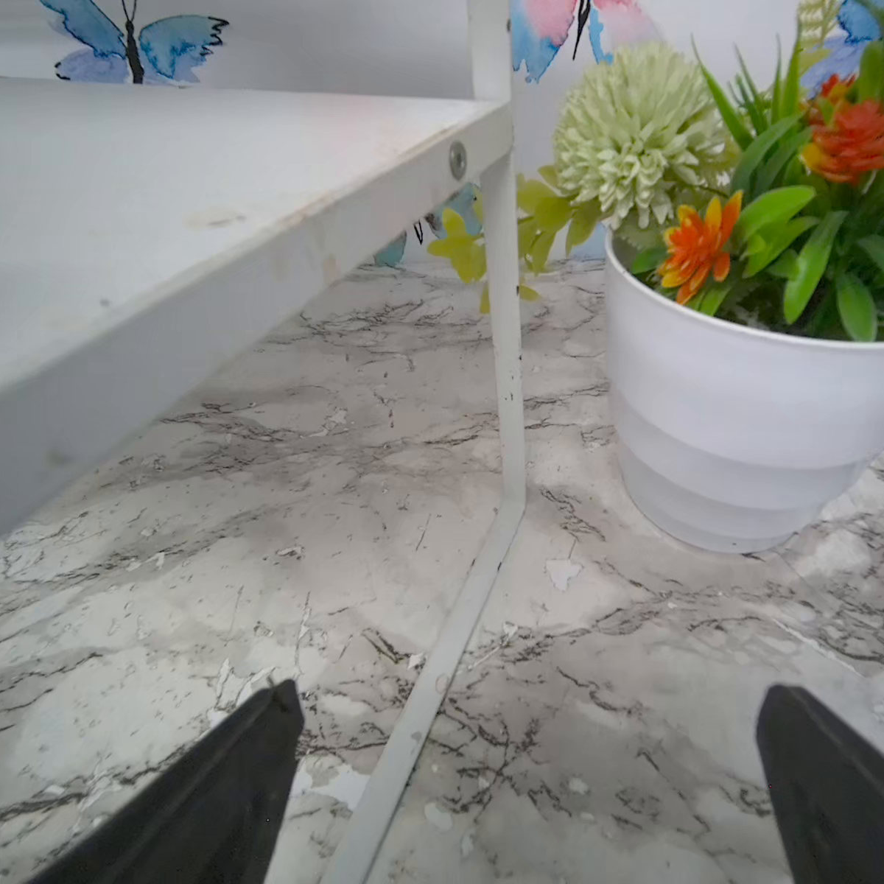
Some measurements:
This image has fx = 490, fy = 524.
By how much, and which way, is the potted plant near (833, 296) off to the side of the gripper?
right 0.101 m
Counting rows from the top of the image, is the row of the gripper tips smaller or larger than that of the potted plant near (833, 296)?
larger
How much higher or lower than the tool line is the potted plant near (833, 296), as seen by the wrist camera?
up 0.055 m
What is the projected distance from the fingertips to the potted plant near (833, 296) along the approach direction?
0.099 m
